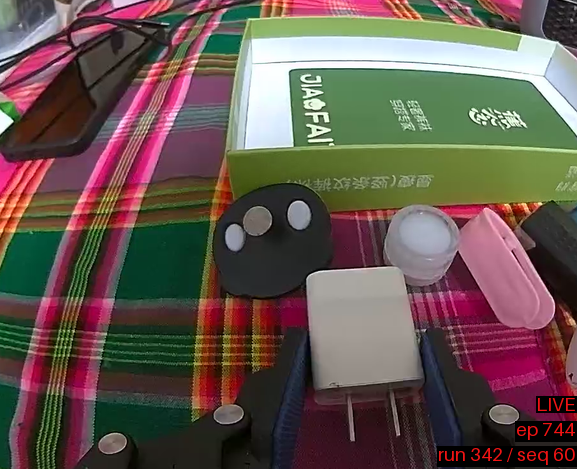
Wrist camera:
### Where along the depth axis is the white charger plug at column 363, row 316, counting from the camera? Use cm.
Looks like 11.4 centimeters.

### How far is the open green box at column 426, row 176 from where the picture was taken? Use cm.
The open green box at column 426, row 176 sits about 15.1 centimeters away.

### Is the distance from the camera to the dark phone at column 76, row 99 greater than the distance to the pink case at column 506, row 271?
Yes

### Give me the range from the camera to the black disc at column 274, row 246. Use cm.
Depth: 13.4 centimeters.

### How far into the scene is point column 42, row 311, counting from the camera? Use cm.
I'd say 14.1 centimeters.

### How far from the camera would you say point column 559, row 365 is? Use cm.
About 11.4 centimeters from the camera.

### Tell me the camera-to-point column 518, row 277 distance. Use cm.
Estimated at 11.5 centimeters.

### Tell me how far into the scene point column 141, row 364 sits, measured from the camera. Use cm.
Roughly 12.7 centimeters.

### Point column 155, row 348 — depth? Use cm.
About 13.1 centimeters.

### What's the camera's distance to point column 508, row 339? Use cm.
Its depth is about 12.4 centimeters.

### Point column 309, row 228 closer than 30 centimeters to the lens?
Yes

